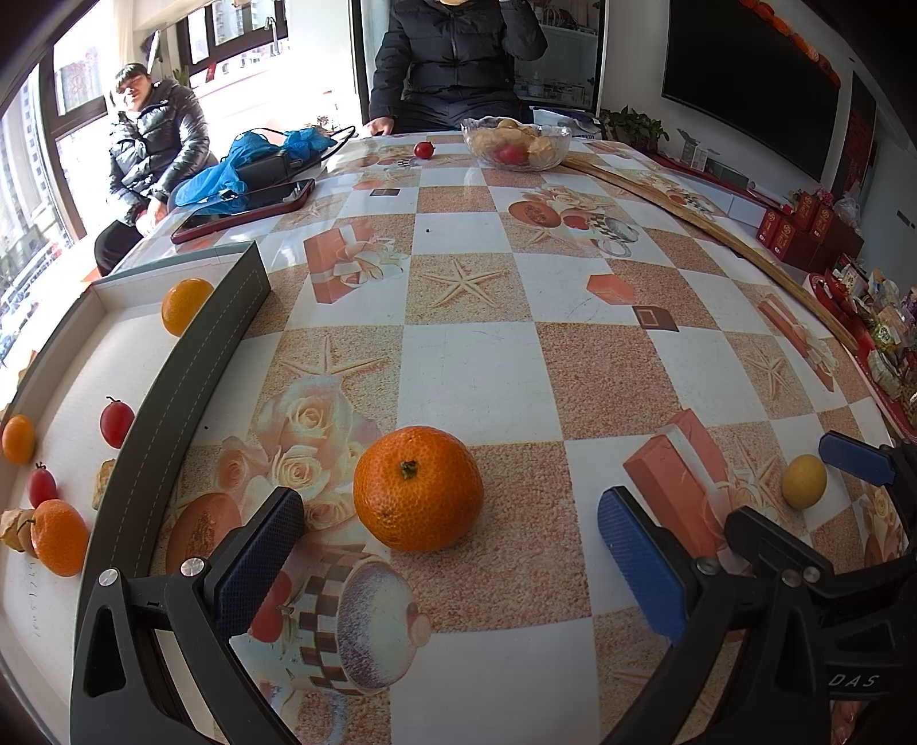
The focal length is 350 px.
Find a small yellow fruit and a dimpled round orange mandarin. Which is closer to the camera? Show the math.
Small yellow fruit: at (186, 298), depth ≈ 14.7 cm
Dimpled round orange mandarin: at (418, 490), depth ≈ 8.8 cm
Depths: 8.8 < 14.7
Closer: dimpled round orange mandarin
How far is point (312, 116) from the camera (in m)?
0.896
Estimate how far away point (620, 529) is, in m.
0.090
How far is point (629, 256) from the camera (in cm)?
21.2
